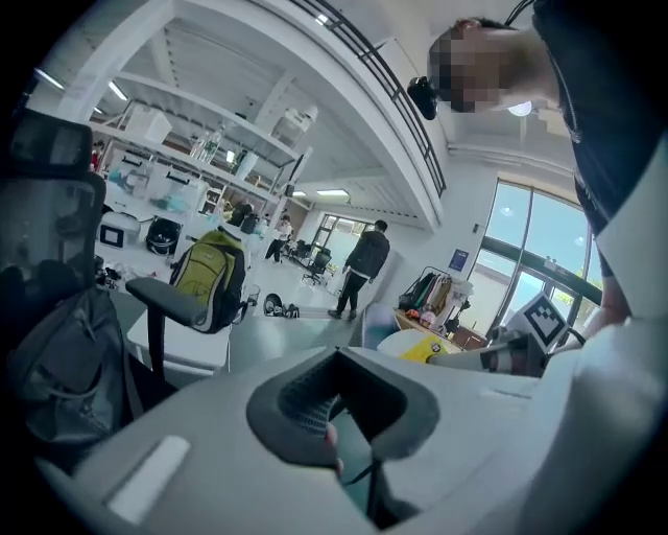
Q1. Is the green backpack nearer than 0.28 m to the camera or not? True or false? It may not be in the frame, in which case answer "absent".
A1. false

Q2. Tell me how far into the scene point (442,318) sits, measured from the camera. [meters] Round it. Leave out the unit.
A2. 2.7

